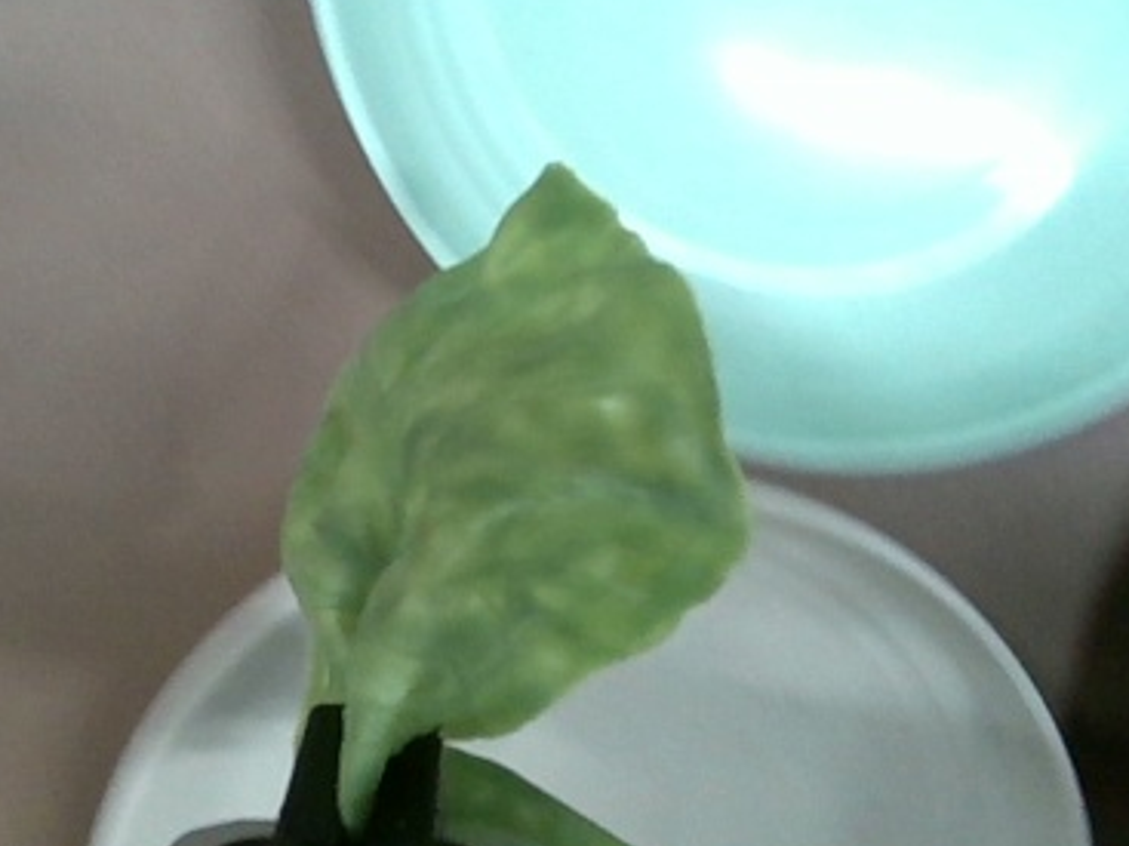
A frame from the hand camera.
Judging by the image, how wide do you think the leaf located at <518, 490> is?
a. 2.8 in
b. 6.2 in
a. 2.8 in
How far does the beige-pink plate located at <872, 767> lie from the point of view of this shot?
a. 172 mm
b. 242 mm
b. 242 mm
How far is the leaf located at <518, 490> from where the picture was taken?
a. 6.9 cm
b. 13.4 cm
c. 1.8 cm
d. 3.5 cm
b. 13.4 cm
